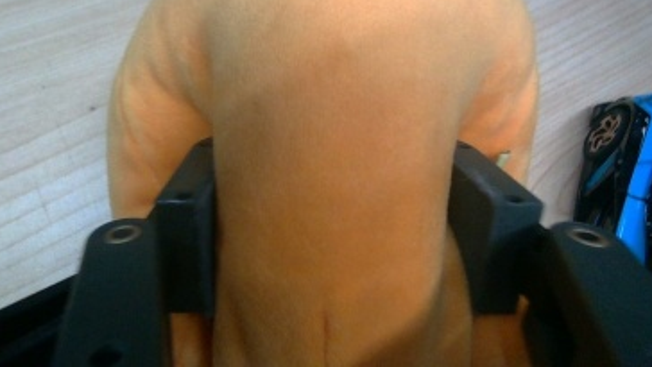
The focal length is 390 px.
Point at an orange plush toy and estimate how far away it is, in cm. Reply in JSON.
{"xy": [332, 51], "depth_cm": 7.6}
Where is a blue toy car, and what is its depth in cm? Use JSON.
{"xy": [624, 197], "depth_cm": 13.2}
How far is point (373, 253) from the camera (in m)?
0.08
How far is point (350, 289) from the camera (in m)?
0.08
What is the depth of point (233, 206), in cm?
8.1
